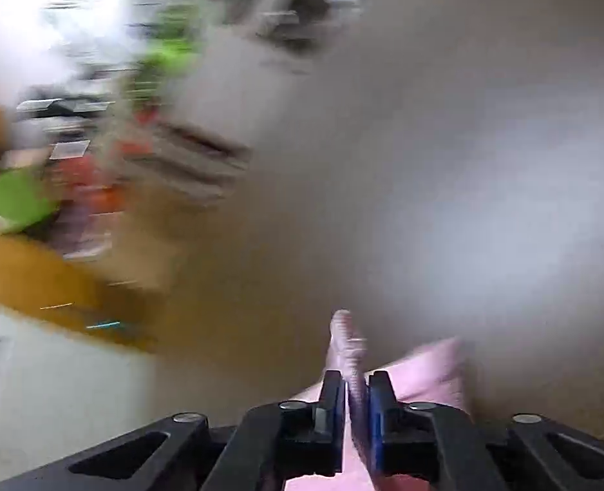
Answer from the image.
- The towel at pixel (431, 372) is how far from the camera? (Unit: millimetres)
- 185 mm
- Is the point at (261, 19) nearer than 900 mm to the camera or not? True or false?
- False
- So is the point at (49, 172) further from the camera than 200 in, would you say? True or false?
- False
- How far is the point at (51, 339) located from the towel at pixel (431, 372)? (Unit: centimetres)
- 138.5 cm
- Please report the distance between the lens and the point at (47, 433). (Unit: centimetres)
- 112.4 cm
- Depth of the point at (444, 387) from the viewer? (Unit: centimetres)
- 17.7 cm
